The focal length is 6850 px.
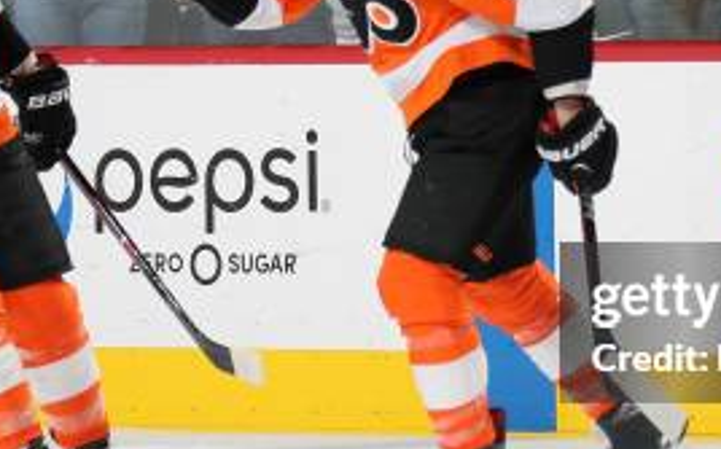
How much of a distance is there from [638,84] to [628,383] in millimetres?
611

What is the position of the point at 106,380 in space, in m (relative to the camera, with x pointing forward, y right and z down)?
(14.05, -0.52, 0.32)

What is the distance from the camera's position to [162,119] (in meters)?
14.0

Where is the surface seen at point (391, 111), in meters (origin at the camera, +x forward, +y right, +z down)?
(13.72, 0.06, -0.23)

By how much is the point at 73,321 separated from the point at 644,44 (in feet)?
10.9

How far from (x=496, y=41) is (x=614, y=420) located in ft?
2.35

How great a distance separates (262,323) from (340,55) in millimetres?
565

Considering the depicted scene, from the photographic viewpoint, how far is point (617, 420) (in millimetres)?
10845

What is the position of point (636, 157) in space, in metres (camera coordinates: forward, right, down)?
(13.38, 0.54, -0.13)

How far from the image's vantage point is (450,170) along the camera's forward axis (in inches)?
410

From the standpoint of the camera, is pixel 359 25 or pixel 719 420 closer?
pixel 359 25

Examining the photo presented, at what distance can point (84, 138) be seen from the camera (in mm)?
14097

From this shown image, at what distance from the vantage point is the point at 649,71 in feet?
44.0

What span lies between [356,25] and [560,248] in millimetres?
2804

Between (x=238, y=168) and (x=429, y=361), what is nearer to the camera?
(x=429, y=361)

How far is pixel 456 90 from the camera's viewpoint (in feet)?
34.4

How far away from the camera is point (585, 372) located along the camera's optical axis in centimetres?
1074

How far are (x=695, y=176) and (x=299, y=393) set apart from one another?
1.02 m

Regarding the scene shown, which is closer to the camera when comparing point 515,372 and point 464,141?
point 464,141

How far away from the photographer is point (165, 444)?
1353 centimetres

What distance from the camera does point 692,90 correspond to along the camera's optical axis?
43.8 feet
